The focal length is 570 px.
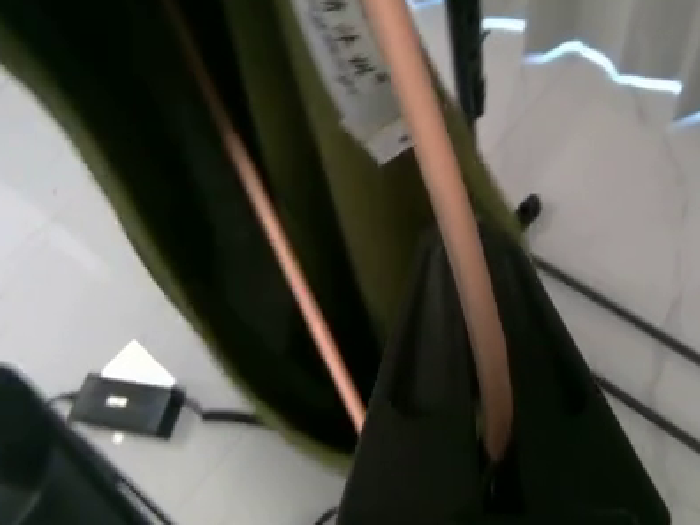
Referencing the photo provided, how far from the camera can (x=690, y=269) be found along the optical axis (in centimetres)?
108.4

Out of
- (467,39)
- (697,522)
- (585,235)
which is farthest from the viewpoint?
(585,235)

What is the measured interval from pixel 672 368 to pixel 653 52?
0.745m

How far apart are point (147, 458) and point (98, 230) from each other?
23.67 inches

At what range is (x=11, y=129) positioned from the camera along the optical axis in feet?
5.628

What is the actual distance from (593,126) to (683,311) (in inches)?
19.56

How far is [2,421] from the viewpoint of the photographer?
18.31 inches

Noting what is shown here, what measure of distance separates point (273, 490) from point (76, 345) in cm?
56.3

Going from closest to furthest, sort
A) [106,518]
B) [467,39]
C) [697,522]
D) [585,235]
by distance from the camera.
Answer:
[106,518] → [467,39] → [697,522] → [585,235]

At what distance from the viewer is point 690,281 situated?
42.21 inches

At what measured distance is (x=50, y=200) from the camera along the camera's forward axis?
155.7 cm

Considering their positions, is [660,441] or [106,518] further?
[660,441]

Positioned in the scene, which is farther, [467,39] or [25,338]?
[25,338]

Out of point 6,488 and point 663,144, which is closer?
point 6,488

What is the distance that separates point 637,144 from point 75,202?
1391 mm

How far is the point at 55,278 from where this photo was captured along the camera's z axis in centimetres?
142.5

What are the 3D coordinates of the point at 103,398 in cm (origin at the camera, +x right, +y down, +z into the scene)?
(-48.9, 27.3, 121.3)

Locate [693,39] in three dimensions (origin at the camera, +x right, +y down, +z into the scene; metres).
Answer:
(0.750, -0.487, 1.159)

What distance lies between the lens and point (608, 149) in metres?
1.263

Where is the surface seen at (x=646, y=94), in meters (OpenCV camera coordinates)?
(0.716, -0.407, 1.305)

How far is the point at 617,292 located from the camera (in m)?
1.100

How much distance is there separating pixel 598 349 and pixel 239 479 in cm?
72.0

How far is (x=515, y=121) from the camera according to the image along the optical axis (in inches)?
53.60
